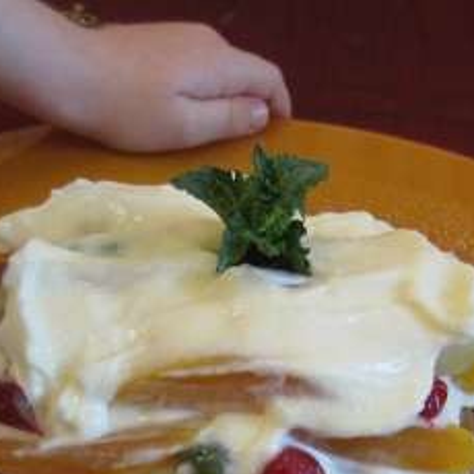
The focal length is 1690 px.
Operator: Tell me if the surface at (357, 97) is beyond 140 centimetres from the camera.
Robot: no
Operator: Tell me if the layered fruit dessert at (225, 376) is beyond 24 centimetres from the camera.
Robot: yes
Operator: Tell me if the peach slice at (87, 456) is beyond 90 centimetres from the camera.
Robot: no
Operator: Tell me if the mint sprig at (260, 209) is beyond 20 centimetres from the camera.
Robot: yes
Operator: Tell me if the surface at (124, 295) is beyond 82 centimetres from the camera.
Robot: no
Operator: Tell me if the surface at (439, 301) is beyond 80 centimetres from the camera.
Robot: no
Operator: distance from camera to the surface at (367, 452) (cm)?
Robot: around 39 centimetres
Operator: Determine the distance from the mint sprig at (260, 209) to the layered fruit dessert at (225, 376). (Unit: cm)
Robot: around 5 centimetres
